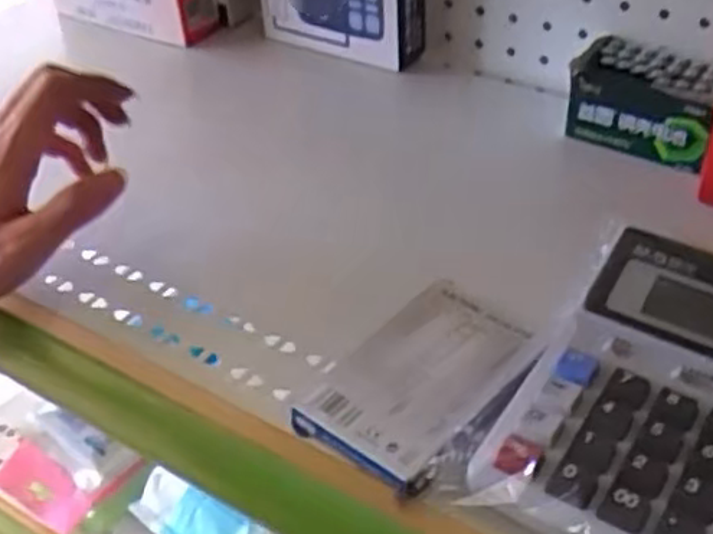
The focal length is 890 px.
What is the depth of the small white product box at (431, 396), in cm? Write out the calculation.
Edges: (340, 455), (494, 313)
True size: about 9.1 cm
Apparent size = sqrt((494 - 340)^2 + (455 - 313)^2) = 209 px
Depth = focal length * true size / apparent size = 890 * 9.1 / 209 = 38.8 cm
